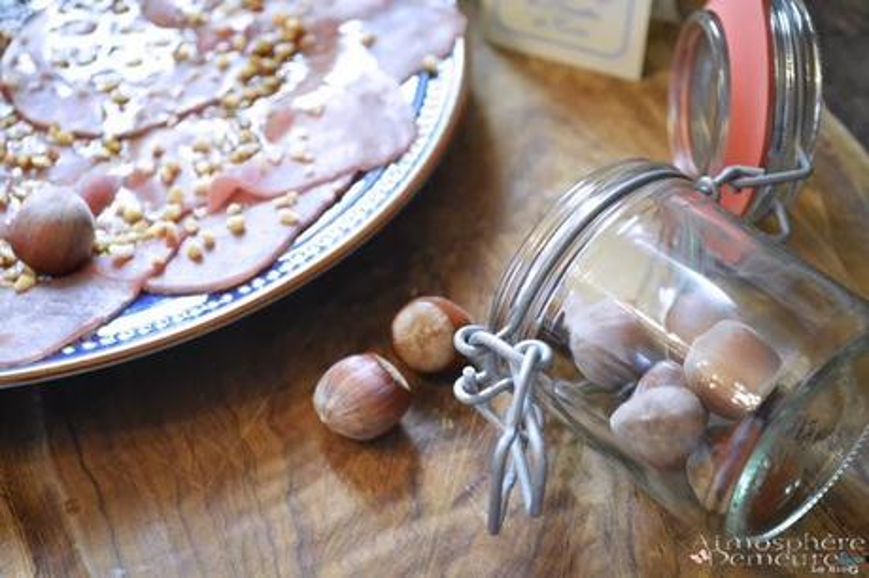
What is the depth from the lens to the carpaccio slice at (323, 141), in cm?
35.8
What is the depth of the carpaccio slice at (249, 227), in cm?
33.4
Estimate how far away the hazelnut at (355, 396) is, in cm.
31.1
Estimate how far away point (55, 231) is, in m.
0.328
